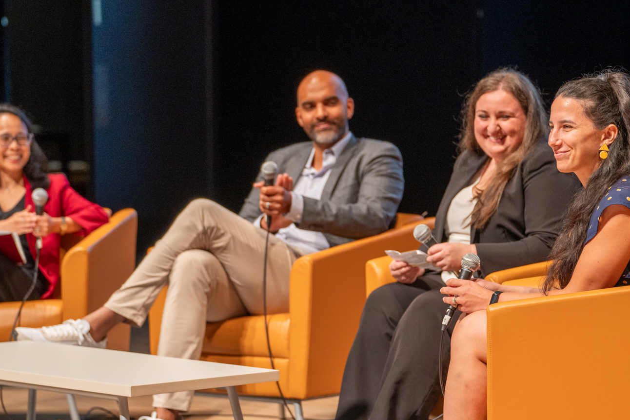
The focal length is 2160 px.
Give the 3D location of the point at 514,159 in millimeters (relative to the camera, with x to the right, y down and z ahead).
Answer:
(593, -149, 6428)

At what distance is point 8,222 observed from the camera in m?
8.24

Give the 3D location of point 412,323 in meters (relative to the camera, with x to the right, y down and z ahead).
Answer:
(0.27, 0.31, 5.91)

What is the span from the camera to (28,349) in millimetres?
6499

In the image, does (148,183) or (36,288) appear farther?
(148,183)

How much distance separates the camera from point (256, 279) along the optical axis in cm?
743

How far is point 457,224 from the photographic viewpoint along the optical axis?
682 centimetres

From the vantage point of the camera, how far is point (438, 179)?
12.7 m

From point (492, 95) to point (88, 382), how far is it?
1.89 metres

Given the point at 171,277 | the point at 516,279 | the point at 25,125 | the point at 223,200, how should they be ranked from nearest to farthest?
the point at 516,279 → the point at 171,277 → the point at 25,125 → the point at 223,200

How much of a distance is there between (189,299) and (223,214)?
20.3 inches

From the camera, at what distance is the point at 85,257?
7.84m

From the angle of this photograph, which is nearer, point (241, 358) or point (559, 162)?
point (559, 162)

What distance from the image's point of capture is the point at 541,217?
20.4ft

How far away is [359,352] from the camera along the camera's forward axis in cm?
624

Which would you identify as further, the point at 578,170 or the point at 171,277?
the point at 171,277

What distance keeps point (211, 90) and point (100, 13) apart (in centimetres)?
101

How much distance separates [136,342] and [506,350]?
769 cm

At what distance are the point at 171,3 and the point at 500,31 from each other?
8.55 feet

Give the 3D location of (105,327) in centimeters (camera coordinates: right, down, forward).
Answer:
(-70, 39, 719)

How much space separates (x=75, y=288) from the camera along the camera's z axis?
25.7ft

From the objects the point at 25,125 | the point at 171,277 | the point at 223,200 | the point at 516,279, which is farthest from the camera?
the point at 223,200

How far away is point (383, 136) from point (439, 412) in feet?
22.3
